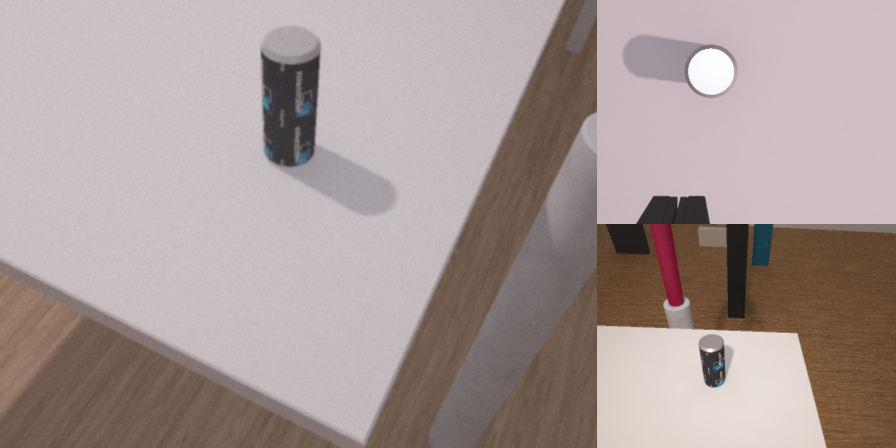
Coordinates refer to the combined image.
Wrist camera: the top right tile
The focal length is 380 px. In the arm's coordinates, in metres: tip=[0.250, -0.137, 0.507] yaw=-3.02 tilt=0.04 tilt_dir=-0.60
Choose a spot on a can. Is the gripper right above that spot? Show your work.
Can: pixel (711, 71)
Going straight down, the gripper lands at: (716, 86)
Gap right in the image ≈ -0.002 m
Gap up in the image ≈ 0.027 m
Image right, in the arm's axes = (cos(yaw), sin(yaw)) = (cos(-3.02), sin(-3.02)) = (-0.993, -0.121)
Image up, in the arm's axes = (-sin(yaw), cos(yaw)) = (0.121, -0.993)
Move = gap right × image right + gap up × image up = -0.002 × (-0.993, -0.121) + 0.027 × (0.121, -0.993) = (0.005, -0.027) m
Target = tip + move = (0.250, -0.137) + (0.005, -0.027) = (0.255, -0.164) m
Length of the move = √(0.005² + (-0.027)²) = 0.027 m
Lined up (within 0.02 m)? 0.027 ≥ 0.02, so no
